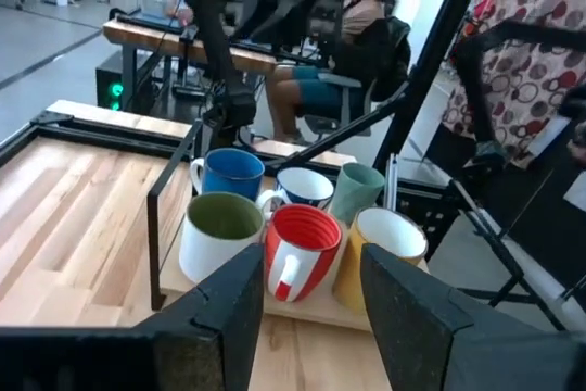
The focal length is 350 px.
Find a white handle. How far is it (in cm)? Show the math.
Location: (291, 267)
Edge pixels: (280, 300), (294, 256)
Apparent size = √((294 − 280)² + (300 − 256)²) = 46 px
True size ≈ 5.4 cm
Depth = focal length × true size / apparent size = 350 × 5.4 / 46 = 41.1 cm
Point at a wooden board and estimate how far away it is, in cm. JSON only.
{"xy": [123, 33], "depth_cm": 154.9}
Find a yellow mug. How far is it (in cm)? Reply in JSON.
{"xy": [383, 228], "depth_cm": 44.2}
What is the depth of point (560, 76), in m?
2.140
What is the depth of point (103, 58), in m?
3.569
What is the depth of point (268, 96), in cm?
228.4
